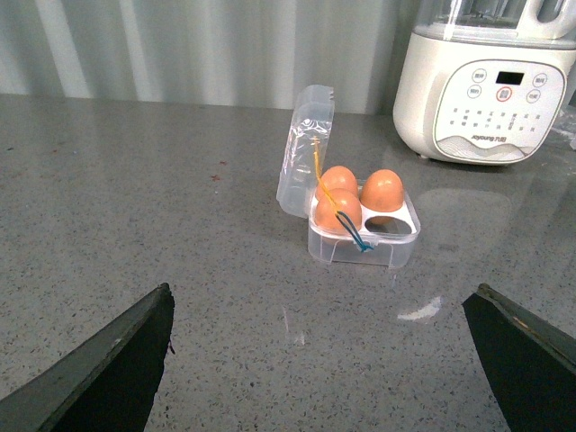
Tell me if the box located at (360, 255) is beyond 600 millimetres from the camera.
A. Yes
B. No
B
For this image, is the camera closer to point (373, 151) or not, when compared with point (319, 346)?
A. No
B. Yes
A
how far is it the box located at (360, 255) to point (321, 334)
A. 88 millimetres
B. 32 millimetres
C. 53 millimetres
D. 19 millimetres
A
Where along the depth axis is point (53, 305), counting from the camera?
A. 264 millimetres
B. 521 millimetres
A
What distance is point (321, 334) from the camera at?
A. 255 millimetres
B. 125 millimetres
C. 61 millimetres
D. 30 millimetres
A
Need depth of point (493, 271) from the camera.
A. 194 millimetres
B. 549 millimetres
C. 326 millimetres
C
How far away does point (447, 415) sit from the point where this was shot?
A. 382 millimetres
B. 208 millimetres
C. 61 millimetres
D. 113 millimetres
B
